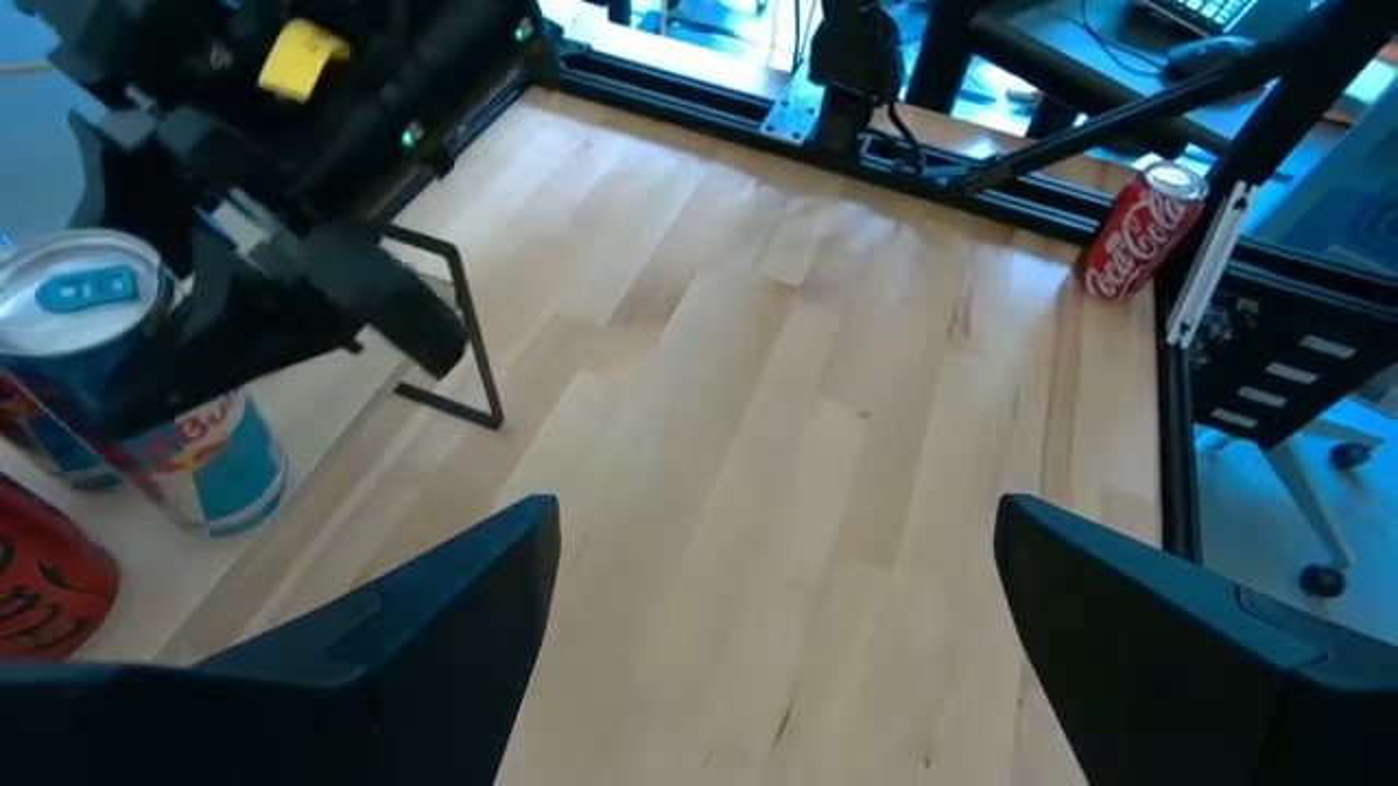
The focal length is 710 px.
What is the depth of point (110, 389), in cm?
22.2
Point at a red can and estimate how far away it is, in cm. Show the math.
Position in the image: (1158, 208)
Edge pixels: (1113, 207), (1167, 252)
Apparent span = √((1167 - 1113)² + (252 - 207)²) = 70 px
Real span ≈ 6.1 cm
Depth = focal length · real span / apparent span = 710 · 6.1 / 70 = 61.9 cm
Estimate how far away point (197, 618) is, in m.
0.303
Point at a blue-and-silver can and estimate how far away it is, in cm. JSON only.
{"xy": [90, 291], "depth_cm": 21.9}
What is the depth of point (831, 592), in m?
0.485
